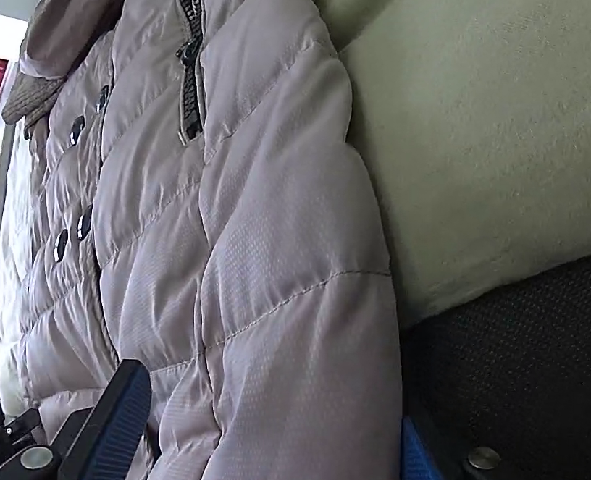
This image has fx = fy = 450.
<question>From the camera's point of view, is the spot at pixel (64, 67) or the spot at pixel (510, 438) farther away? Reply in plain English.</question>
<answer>Farther: the spot at pixel (64, 67)</answer>
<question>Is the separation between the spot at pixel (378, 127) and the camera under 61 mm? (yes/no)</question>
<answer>no</answer>
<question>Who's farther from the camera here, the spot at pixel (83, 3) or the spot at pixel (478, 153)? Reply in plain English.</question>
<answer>The spot at pixel (83, 3) is the more distant one.</answer>
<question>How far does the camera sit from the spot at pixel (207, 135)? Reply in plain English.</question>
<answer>Looks like 202 mm.</answer>
